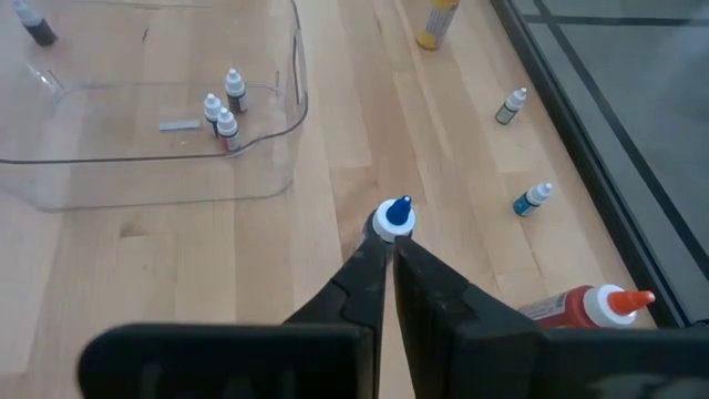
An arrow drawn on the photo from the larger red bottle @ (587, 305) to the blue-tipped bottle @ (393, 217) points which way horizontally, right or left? left
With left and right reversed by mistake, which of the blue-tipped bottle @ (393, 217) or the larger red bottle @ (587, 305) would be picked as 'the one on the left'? the larger red bottle
